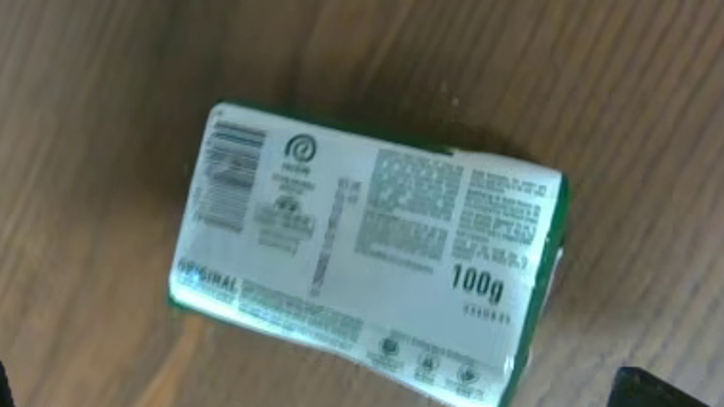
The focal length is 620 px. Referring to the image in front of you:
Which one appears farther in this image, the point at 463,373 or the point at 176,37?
the point at 176,37

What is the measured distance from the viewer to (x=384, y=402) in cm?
17.1

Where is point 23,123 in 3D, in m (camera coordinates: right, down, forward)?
(-0.116, -0.028, 0.201)

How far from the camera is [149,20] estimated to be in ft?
0.616

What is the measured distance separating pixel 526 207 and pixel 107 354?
139mm

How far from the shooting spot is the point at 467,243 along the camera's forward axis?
13.4 cm

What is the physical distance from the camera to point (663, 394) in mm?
85

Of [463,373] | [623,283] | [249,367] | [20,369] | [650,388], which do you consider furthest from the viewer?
[20,369]

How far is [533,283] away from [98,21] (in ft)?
0.510

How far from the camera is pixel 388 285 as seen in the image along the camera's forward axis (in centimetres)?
13.9

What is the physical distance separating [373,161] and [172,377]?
3.90 inches

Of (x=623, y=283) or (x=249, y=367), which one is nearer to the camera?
(x=623, y=283)

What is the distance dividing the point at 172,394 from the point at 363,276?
0.086 m

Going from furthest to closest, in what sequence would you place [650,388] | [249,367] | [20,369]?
1. [20,369]
2. [249,367]
3. [650,388]

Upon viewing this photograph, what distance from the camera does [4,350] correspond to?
204mm

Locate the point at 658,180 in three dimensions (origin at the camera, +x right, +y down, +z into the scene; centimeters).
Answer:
(6.9, -0.6, 15.4)

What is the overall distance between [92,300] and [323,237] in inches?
3.80

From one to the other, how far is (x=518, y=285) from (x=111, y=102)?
13.7 cm

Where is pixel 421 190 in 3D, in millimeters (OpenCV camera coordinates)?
(12, -3, 138)

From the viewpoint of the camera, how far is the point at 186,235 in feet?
0.508

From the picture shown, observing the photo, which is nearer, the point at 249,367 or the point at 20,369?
the point at 249,367

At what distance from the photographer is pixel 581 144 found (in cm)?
15.7

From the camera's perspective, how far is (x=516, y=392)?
6.38 inches
